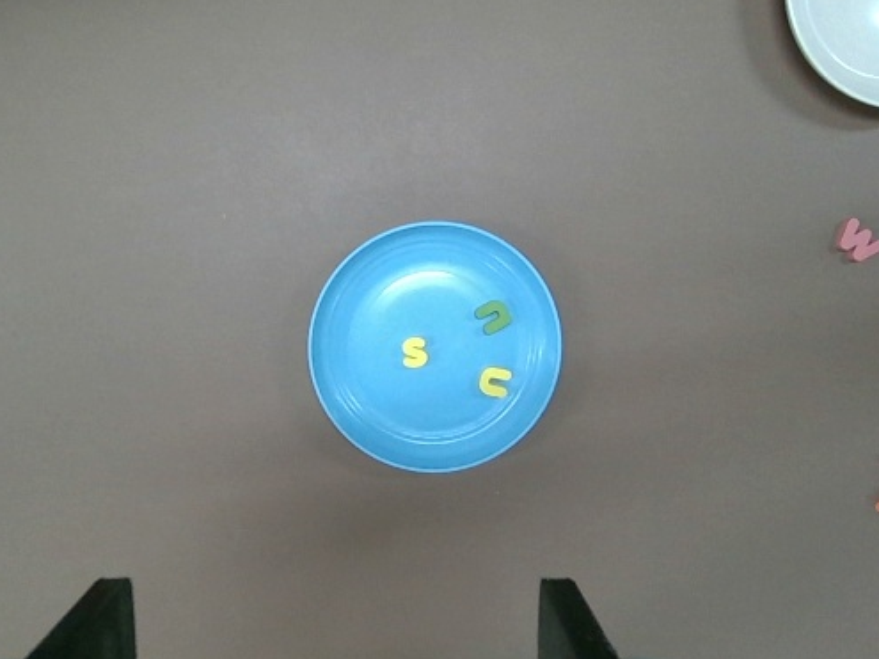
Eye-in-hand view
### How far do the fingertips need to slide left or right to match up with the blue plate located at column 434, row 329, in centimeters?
About 5.1 cm to the right, I think.

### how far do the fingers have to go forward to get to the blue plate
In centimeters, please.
Around 39.2 cm to go.

